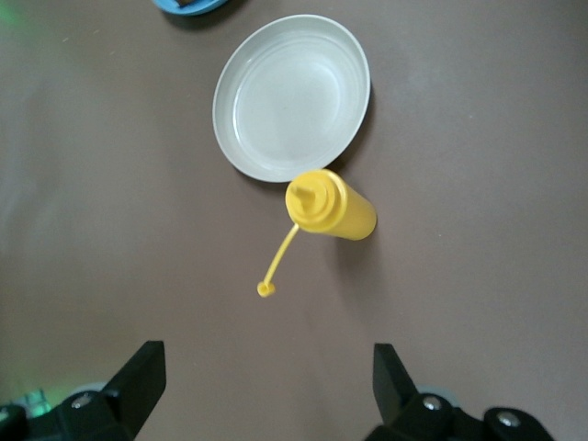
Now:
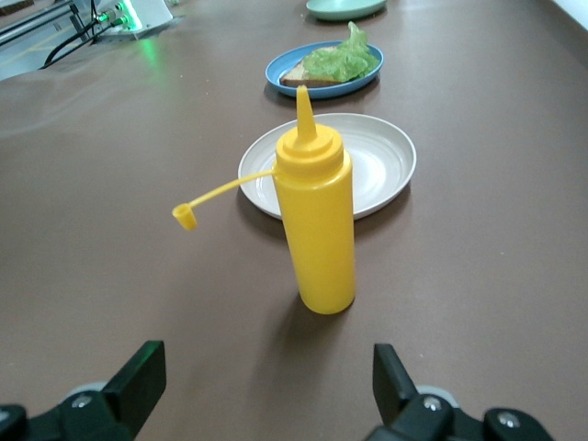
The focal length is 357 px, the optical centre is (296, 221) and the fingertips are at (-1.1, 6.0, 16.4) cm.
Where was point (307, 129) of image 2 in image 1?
[308, 194]
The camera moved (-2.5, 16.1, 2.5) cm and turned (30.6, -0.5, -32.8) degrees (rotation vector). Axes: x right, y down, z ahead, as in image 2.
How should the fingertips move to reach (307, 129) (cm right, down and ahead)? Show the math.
Same point in image 1: (308, 194)
Lens distortion: small
Corrected for the turn = (308, 194) rotated by (-30.6, 0.5, 32.8) degrees = (268, 399)
Shift in y = 399 − 129 = 270 px
Pixels from centre = 399 − 221 = 178 px
Depth = (focal length × move down − pixels from centre × move ahead) ÷ shift = (357 × 16.1 − 178 × 2.5) ÷ 270 = (5747.7 − 445) ÷ 270 = 5302.7 ÷ 270 = 19.6 cm
Right of the camera = (x − centre x) × depth ÷ focal length = (307 − 296) × 19.6 ÷ 357 = 0.6 cm
Down from the camera = (y − centre y) × depth ÷ focal length = (129 − 221) × 19.6 ÷ 357 = -5.1 cm
Offset = (right, down, depth) − fingertips = (0.6, -5.1, 19.6) − (-1.1, 6.0, 16.4) = (1.7, -11.1, 3.2) cm
Would the fingertips close on that exact spot? no
